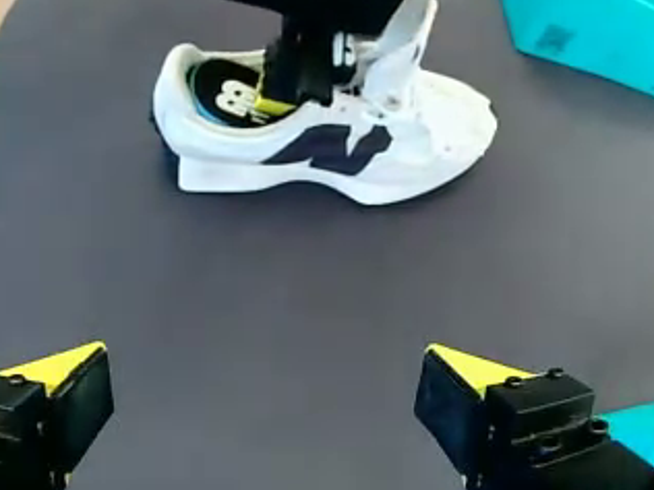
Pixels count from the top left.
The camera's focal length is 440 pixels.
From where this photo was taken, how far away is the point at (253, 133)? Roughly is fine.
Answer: 29 centimetres.
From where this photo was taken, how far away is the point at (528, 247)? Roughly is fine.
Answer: 38 centimetres.
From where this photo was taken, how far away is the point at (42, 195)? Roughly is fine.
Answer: 33 centimetres.
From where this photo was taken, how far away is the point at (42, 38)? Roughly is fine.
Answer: 38 centimetres.
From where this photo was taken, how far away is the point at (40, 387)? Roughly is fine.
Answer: 7 centimetres.
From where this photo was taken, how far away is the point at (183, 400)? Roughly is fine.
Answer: 31 centimetres.
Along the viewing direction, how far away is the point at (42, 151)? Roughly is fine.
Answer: 34 centimetres.
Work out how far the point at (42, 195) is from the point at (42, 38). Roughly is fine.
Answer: 21 centimetres.
